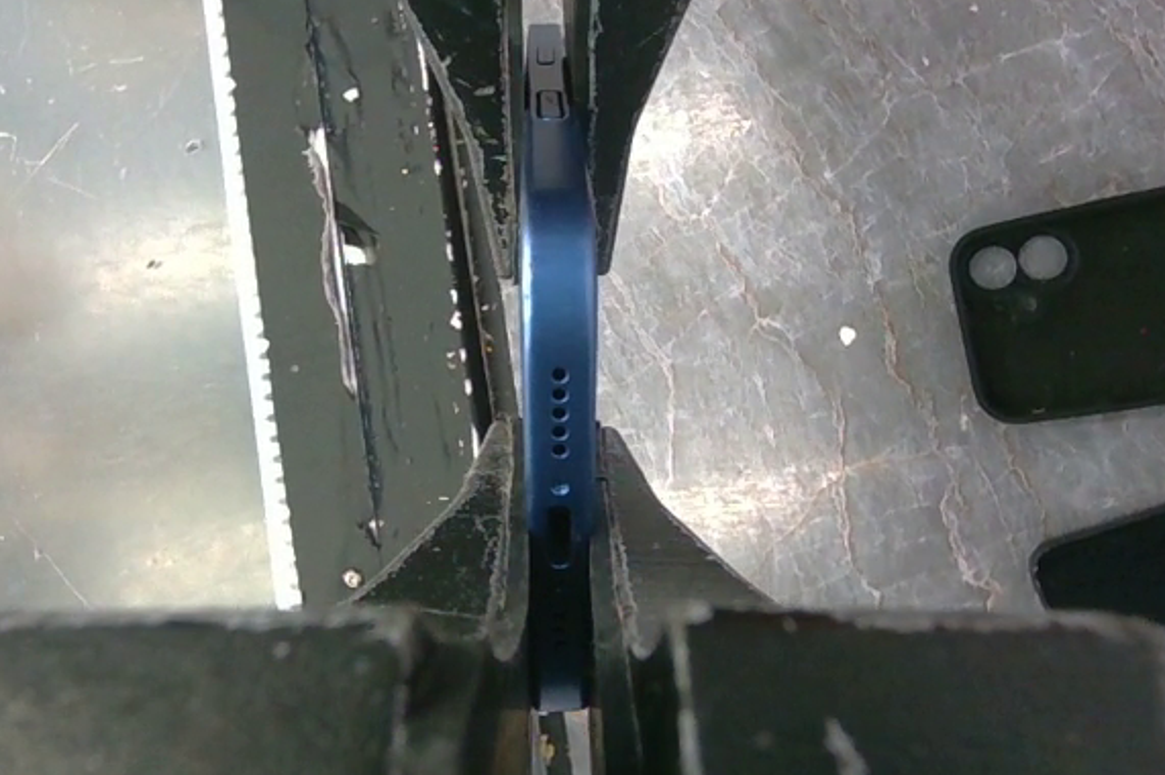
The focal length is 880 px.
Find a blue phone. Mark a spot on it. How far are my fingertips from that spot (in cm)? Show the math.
Where the fingertips would meet: pixel (563, 446), depth: about 14.9 cm
Blue phone: pixel (558, 217), depth: about 9.0 cm
Ahead = object depth - fingertip depth = 9.0 - 14.9 = -5.9 cm
Right of the fingertips: about 0.0 cm
Down from the fingertips: about -3.0 cm
Distance = sqrt(ahead^2 + right^2 + down^2) = sqrt((-5.9)^2 + 0.0^2 + (-3.0)^2) = 6.6 cm
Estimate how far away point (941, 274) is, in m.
0.345
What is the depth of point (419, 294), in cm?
42.8
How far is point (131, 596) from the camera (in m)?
0.490
